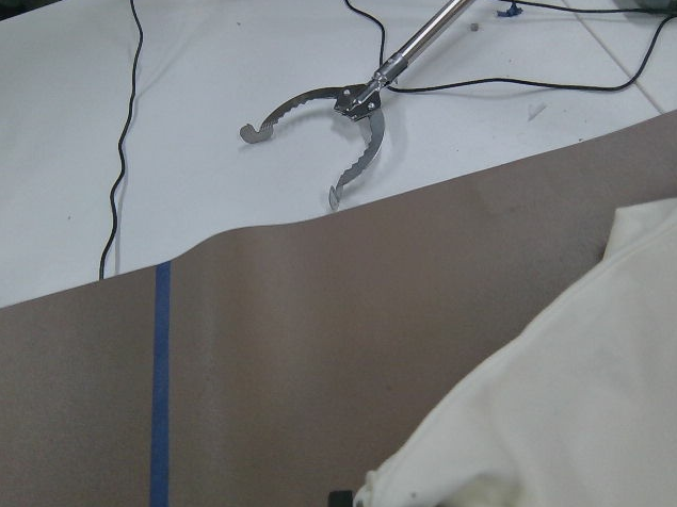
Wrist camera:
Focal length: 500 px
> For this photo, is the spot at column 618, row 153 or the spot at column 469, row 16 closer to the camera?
The spot at column 618, row 153
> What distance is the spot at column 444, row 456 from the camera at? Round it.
7 inches
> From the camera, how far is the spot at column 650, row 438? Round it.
8 inches
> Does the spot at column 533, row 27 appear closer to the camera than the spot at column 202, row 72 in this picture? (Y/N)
Y
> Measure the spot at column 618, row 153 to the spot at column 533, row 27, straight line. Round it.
12 inches
